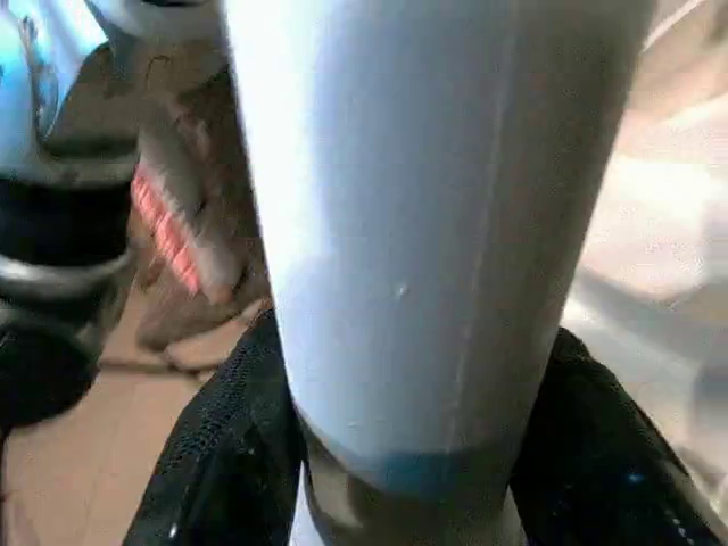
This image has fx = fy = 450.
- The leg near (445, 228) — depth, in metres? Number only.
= 0.048
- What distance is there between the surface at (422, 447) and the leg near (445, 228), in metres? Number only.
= 0.035
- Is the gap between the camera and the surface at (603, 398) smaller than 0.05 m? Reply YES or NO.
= NO
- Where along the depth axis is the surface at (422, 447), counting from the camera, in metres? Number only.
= 0.066
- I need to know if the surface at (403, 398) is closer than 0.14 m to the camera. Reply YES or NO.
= YES
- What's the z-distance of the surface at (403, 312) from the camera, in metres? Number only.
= 0.054
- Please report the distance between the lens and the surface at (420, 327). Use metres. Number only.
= 0.055
